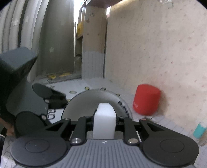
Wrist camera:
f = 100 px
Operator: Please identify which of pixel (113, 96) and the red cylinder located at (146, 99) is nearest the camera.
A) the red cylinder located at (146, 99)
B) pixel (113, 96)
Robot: B)
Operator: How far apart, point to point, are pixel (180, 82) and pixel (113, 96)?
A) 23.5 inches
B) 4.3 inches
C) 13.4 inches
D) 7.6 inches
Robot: D)
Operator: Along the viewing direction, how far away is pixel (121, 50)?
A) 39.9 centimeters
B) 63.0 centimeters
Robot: A)
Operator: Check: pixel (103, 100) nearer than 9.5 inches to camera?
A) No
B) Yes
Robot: B)
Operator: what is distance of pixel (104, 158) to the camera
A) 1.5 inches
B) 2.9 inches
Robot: A)
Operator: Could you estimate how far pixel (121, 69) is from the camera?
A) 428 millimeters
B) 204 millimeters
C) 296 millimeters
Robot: A)
